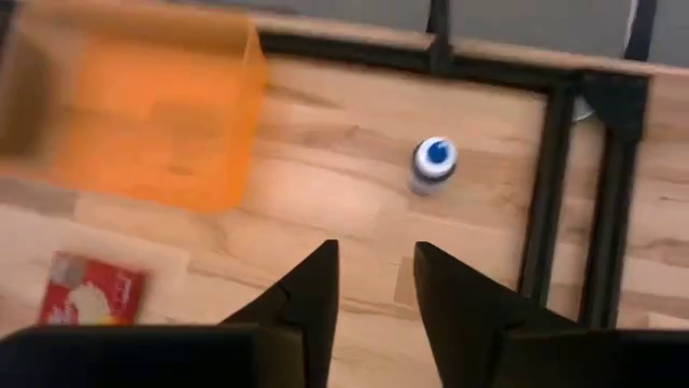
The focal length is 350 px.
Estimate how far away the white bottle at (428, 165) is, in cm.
27.0
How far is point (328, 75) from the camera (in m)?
0.38
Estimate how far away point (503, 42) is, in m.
0.35
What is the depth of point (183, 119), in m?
0.39
